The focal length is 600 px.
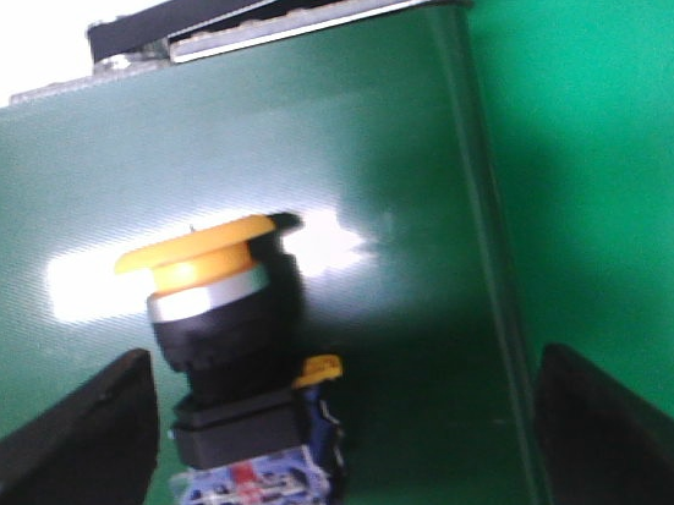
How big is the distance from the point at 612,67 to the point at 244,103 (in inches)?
5.55

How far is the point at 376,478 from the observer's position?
0.166 m

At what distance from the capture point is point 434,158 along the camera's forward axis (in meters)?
0.159

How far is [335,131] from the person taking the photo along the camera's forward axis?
0.529 feet

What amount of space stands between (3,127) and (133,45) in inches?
1.75

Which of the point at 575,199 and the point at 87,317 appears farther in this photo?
the point at 575,199

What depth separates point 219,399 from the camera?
5.51 inches

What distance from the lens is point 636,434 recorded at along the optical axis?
8.3cm

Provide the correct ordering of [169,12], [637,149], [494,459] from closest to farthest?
[494,459] < [169,12] < [637,149]

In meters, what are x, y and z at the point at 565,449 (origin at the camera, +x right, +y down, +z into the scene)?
(0.038, 0.033, 0.102)

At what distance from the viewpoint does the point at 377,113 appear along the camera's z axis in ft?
0.525

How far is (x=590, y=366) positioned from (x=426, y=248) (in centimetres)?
6.3

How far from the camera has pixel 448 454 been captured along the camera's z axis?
16.3 cm

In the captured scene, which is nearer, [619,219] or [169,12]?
[169,12]

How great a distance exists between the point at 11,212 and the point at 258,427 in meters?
0.097

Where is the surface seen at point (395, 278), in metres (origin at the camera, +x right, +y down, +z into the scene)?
(0.016, 0.007, 0.162)

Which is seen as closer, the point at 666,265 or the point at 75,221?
the point at 75,221

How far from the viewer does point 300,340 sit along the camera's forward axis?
166 millimetres

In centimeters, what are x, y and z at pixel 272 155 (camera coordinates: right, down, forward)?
(-1.8, -2.6, 16.4)

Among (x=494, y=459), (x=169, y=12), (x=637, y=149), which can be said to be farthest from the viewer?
(x=637, y=149)

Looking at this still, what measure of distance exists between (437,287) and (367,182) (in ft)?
0.111

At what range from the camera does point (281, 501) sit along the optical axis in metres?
0.143
